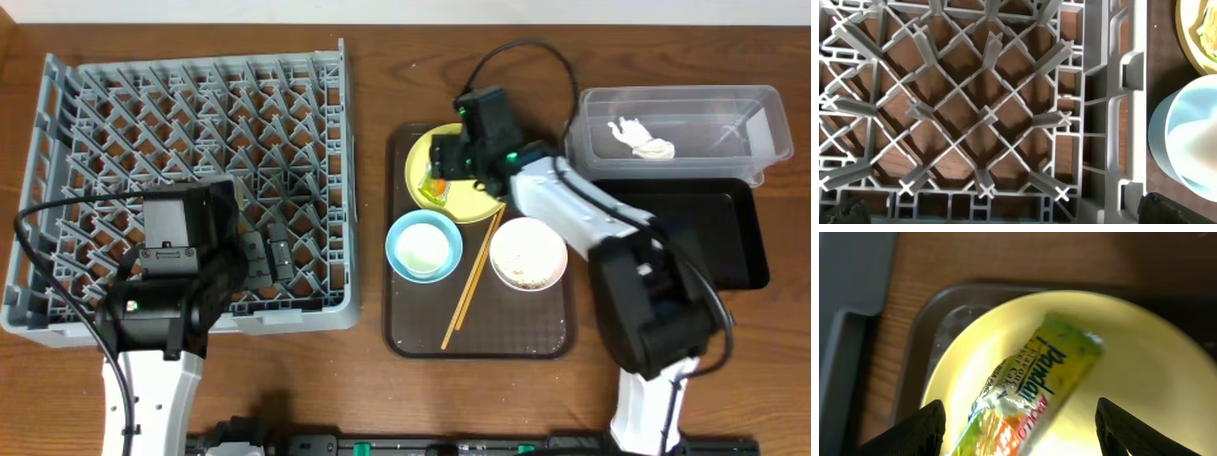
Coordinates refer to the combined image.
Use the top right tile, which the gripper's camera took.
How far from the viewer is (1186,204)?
0.320 metres

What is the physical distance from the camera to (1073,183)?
294 mm

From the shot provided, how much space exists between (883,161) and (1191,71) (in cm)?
34.2

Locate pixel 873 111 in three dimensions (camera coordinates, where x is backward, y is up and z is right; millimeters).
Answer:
(-254, 1, -132)

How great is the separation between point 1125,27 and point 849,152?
0.883 feet

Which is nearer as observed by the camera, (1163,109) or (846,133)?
(846,133)

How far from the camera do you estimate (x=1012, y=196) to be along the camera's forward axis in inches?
11.21

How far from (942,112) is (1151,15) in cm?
25.5

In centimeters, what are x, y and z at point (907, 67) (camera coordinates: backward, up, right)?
(-27.6, 4.4, -10.9)

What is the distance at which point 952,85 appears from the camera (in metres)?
0.281

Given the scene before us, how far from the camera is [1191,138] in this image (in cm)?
27.2

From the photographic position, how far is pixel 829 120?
0.257 m

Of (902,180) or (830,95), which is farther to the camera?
(830,95)

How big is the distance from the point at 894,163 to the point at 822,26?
0.146m

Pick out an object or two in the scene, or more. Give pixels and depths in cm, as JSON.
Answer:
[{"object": "light blue bowl", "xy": [1160, 133], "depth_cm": 27.3}, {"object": "dishwasher rack", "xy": [983, 81], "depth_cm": 28.8}]

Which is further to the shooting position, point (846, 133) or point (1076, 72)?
point (1076, 72)

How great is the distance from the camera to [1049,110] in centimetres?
29.0

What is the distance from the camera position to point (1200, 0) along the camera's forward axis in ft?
1.076
